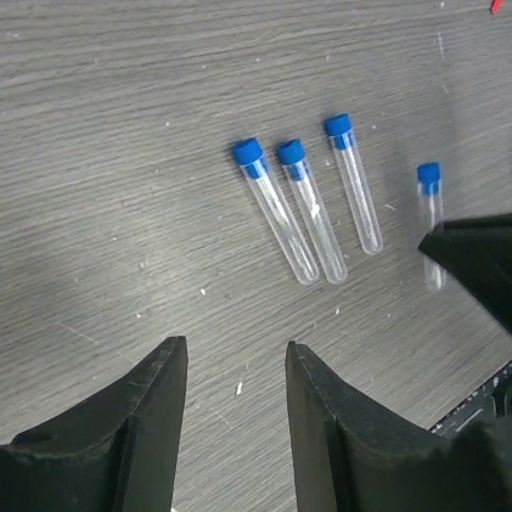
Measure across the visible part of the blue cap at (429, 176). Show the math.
Real span ≈ 1.7 cm
Endpoints: (429, 163), (429, 193)
Span in the image = 193 - 163 = 30 px
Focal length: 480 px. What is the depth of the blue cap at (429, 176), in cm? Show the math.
Distance = focal length · real span / span in the image = 480 · 1.7 / 30 = 27.2 cm
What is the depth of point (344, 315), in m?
0.292
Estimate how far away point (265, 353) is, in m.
0.260
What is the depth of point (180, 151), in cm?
21.6
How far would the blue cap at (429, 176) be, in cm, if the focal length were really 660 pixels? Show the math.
Distance = focal length · real span / span in the image = 660 · 1.7 / 30 = 37.4 cm
